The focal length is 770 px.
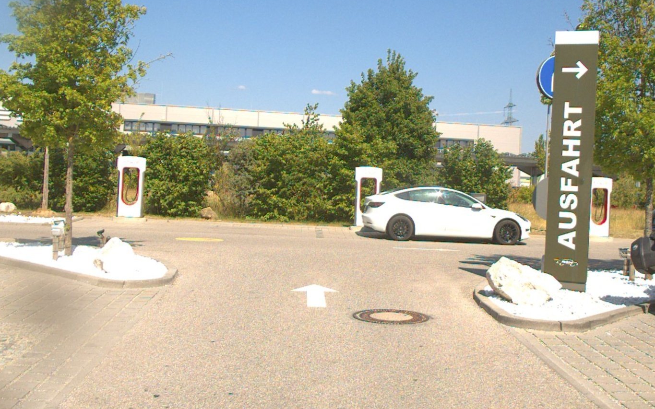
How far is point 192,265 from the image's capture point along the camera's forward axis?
11.4 m

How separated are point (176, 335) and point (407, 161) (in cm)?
2146

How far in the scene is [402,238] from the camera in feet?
67.5

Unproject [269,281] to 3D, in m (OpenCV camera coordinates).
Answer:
(-0.74, 0.94, 10.01)

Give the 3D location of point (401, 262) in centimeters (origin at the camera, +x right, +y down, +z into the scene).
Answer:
(122, 91, 1278)

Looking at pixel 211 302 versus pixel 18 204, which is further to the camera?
pixel 18 204

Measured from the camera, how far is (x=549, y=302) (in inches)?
336

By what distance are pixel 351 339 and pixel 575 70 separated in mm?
4557

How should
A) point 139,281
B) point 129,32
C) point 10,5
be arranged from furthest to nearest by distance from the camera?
point 129,32 → point 10,5 → point 139,281

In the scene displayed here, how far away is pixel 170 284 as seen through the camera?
31.4 feet

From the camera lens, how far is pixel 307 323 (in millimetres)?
7549

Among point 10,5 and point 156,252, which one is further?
point 156,252

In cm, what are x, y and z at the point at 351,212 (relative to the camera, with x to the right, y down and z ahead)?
(79, 23, 2523)

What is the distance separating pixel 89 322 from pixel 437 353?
333cm

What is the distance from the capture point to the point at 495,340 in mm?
6859

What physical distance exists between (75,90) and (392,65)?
62.5 feet

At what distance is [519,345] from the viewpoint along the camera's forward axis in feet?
22.3

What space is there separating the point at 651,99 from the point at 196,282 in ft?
20.6

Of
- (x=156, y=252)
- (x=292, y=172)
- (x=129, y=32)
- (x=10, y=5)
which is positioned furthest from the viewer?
(x=292, y=172)

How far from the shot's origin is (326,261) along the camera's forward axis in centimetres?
1254

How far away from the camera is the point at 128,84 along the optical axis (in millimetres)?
11218

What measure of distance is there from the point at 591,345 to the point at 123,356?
13.3ft

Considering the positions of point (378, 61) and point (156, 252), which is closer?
point (156, 252)
